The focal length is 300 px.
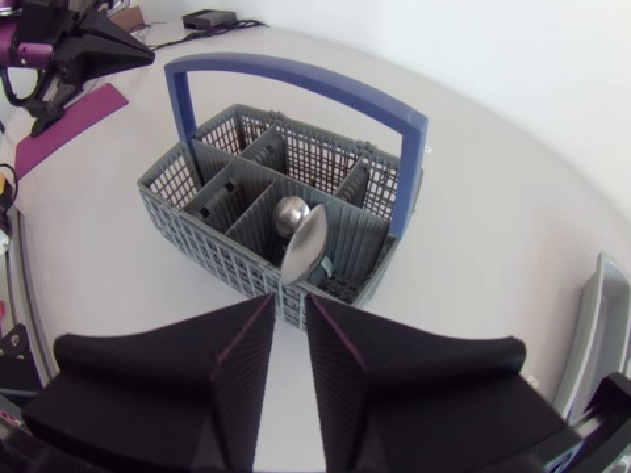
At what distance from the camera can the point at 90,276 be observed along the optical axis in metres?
0.306

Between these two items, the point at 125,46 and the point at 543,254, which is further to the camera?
the point at 543,254

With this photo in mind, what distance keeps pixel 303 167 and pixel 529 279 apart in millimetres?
327

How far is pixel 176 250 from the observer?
33.5cm

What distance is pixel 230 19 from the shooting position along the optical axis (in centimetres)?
85.8

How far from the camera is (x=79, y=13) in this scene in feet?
0.502

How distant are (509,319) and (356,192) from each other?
0.238 meters

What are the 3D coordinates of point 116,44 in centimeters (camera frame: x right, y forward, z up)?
(-17.7, 18.2, 17.3)

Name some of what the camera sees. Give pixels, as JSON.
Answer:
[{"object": "organizer", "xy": [622, 343]}]

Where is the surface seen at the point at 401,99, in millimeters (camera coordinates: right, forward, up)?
(180, 547, 277)

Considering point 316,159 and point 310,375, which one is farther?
point 316,159

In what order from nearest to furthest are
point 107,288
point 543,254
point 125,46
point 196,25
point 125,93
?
point 125,46 < point 107,288 < point 543,254 < point 125,93 < point 196,25

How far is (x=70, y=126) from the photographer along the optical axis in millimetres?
515

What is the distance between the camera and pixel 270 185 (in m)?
0.246

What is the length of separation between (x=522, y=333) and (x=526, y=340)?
0.012 m

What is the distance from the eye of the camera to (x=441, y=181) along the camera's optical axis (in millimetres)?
411

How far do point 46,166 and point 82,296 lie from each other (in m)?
0.393

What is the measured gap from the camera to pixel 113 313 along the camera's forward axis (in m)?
0.283
